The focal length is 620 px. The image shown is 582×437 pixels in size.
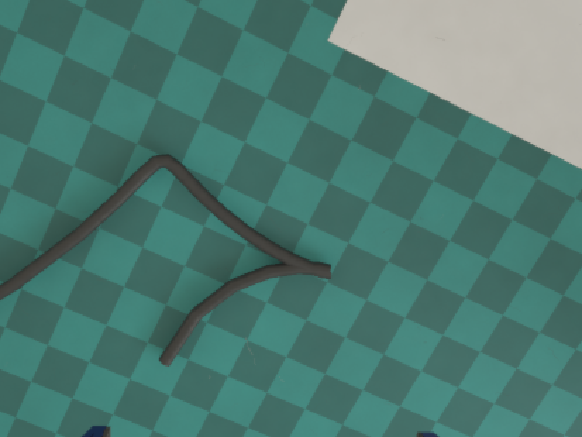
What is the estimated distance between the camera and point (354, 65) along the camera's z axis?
0.888 ft

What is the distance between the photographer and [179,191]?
27.6 centimetres

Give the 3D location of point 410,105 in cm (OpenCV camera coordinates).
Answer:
(5.2, -5.0, 27.8)

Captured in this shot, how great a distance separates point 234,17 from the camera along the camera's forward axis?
0.854ft

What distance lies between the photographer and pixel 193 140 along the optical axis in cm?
27.1

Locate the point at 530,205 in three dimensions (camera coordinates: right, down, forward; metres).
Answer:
(0.109, -0.006, 0.295)

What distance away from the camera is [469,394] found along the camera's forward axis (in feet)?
1.039

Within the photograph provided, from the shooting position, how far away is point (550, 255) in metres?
0.303

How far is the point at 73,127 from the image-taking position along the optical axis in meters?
0.264

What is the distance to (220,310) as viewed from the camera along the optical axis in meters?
0.292

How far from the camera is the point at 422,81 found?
10.84 inches
